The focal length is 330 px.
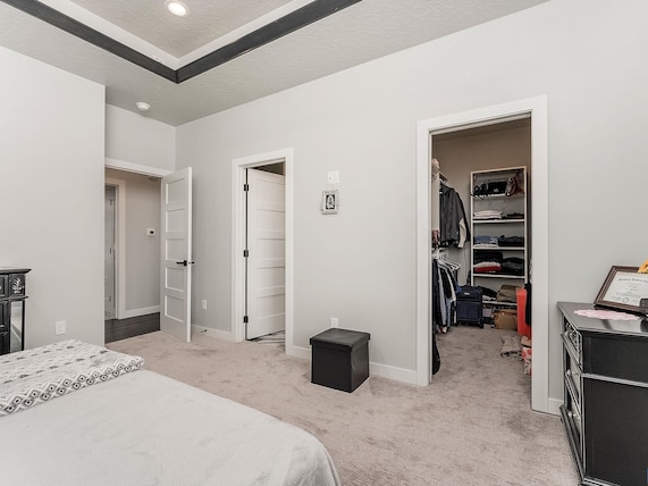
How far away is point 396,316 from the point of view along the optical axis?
272 centimetres

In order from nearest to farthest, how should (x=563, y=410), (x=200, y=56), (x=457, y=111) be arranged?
(x=563, y=410) < (x=457, y=111) < (x=200, y=56)

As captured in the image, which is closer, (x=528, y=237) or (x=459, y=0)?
(x=459, y=0)

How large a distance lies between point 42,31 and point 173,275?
2582 millimetres

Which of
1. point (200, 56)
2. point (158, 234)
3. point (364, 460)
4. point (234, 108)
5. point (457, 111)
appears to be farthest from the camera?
point (158, 234)

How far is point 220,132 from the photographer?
13.0 ft

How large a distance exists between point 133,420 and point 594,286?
2478mm

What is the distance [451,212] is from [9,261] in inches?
191

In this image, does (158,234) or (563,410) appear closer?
(563,410)

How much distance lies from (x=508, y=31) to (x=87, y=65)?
3438 millimetres

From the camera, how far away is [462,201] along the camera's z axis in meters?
4.97

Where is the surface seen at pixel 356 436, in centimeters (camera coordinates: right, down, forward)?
(19, 112, 190)

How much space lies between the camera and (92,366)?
4.51 feet

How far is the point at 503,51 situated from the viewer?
7.44ft

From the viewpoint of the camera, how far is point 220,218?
397 cm

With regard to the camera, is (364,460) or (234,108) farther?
(234,108)

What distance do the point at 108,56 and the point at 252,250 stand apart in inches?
86.7

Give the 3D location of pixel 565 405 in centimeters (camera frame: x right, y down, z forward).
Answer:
(150, 101, 199)

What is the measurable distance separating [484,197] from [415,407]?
3437 millimetres

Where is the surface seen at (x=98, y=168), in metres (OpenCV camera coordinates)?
(-2.23, -0.74, 3.33)

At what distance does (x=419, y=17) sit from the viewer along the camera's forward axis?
2.27 meters

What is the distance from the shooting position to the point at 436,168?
4.21 m

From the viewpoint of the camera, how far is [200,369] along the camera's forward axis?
117 inches
